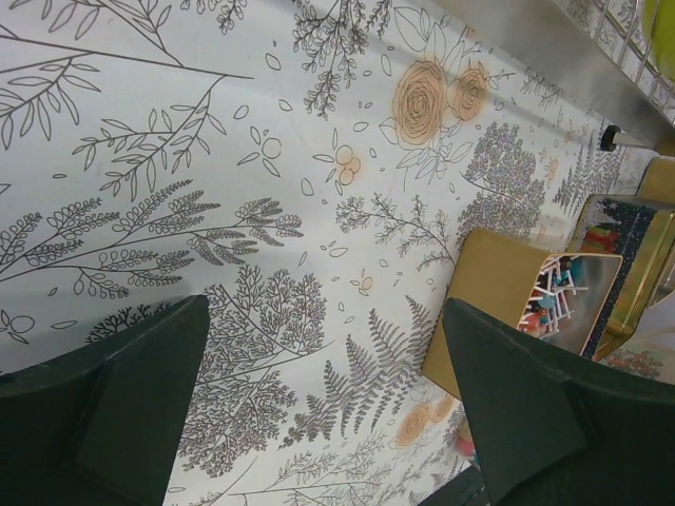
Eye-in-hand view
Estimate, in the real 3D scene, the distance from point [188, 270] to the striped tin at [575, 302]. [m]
0.377 metres
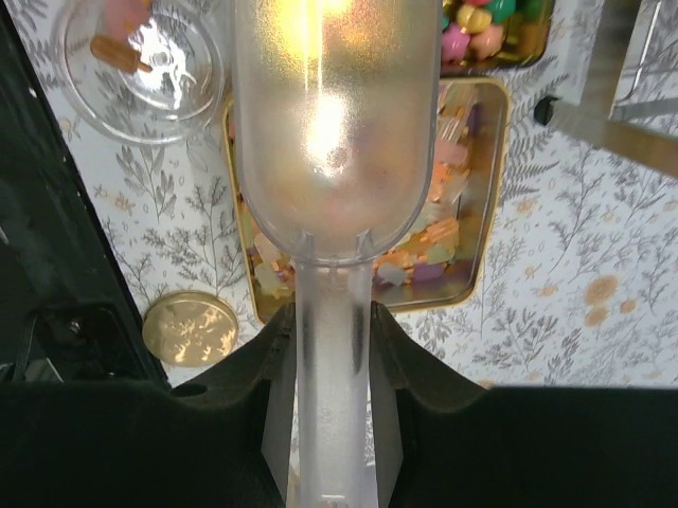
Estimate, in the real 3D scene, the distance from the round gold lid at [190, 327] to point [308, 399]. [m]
0.273 metres
